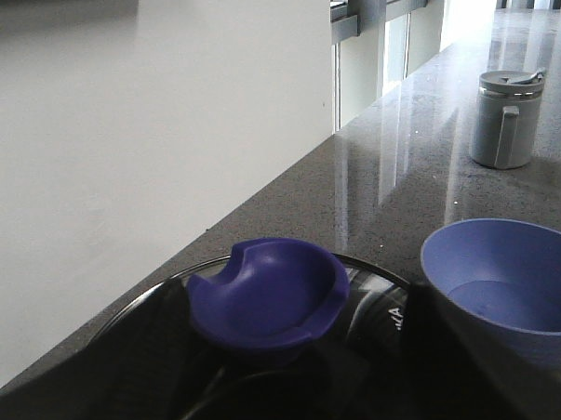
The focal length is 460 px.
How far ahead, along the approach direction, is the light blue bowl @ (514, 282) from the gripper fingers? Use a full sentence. To be level with the light blue bowl @ (514, 282), the gripper must still advance 273 millimeters.
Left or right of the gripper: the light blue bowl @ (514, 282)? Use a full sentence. Horizontally, the light blue bowl @ (514, 282) is offset from the gripper to the right.
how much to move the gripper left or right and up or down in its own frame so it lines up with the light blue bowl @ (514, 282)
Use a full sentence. The sideways and vertical offset from the gripper's axis to the light blue bowl @ (514, 282) is 206 millimeters to the right and 168 millimeters down.
